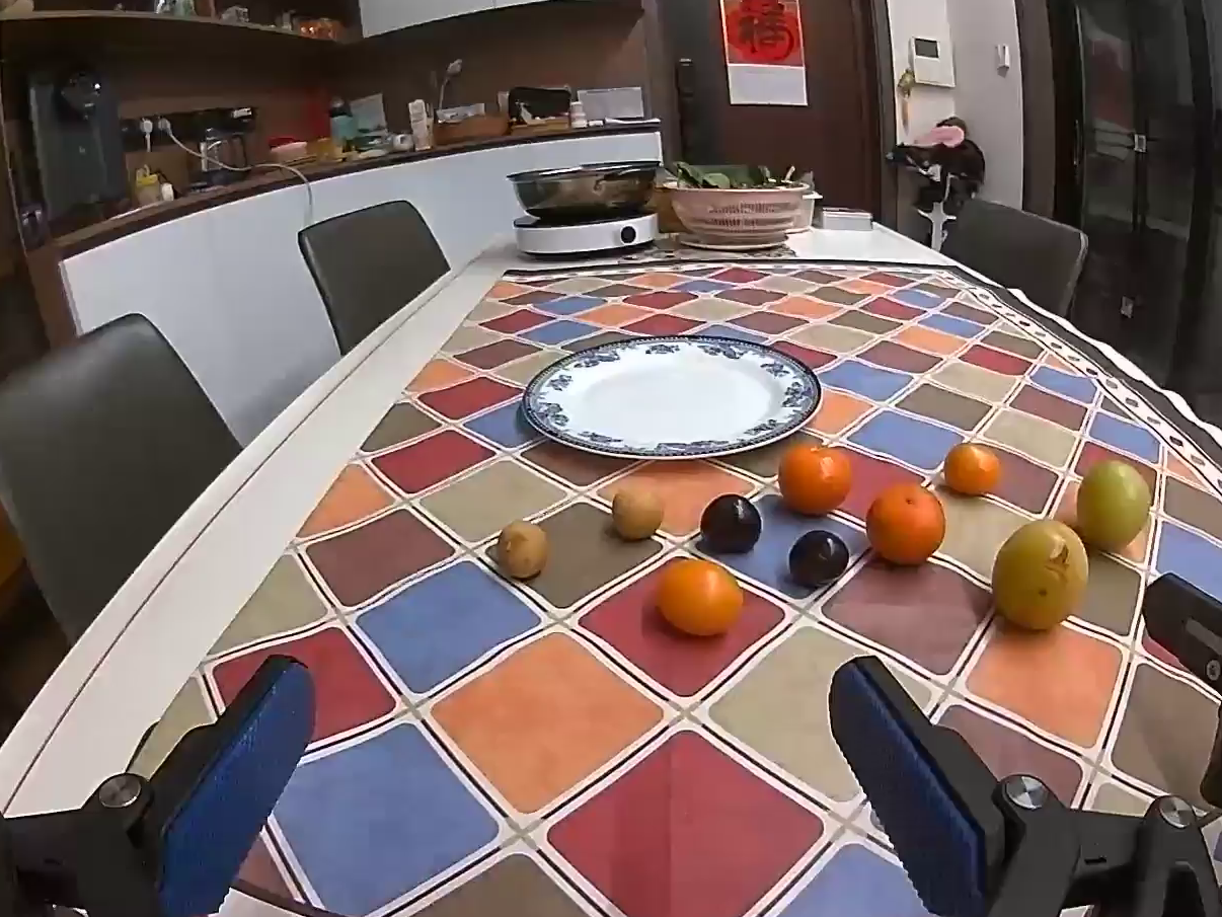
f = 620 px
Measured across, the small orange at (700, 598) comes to 35 mm.
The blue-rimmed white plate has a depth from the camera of 449 mm.
